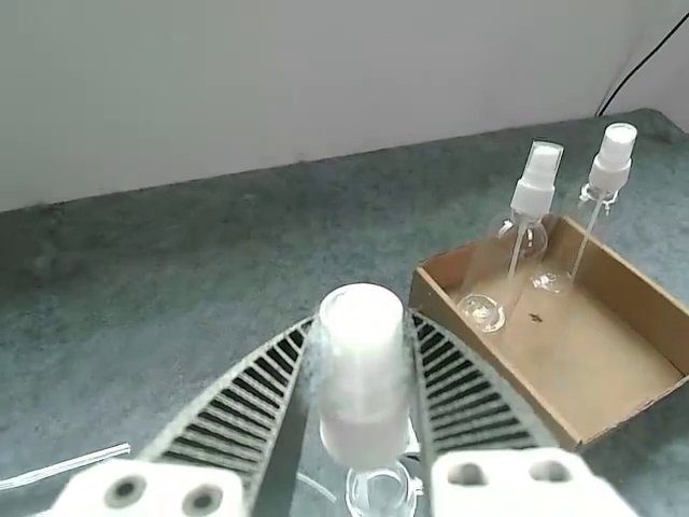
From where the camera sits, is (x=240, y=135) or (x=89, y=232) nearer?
(x=89, y=232)

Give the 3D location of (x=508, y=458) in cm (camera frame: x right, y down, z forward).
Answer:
(2.5, 3.0, 7.4)

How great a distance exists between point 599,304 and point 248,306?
11.25 inches

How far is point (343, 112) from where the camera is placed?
1.623 feet

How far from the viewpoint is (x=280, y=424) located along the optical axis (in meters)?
0.096

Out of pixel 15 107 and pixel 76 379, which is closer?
pixel 76 379

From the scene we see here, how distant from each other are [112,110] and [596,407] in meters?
0.433

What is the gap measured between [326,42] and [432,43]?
11.4cm

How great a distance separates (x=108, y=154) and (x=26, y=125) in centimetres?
6.3

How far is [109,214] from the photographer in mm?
436

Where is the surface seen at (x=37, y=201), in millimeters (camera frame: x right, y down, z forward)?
(-267, -49, 424)

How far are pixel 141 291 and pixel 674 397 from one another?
0.403 m

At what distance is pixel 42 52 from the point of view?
1.155 ft

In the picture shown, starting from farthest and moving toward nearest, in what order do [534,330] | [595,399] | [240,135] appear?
[240,135] > [534,330] > [595,399]

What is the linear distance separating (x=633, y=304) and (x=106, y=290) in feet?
1.336

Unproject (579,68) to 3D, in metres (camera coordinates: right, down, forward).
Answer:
(0.285, -0.230, 0.591)

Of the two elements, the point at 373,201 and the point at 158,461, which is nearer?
the point at 158,461

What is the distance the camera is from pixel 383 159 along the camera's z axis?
21.52 inches

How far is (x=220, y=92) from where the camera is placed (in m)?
0.427

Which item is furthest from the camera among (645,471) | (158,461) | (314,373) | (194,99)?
(194,99)

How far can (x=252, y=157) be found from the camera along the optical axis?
484 mm

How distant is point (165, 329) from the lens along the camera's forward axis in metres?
0.353

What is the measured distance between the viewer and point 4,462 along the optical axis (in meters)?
0.275
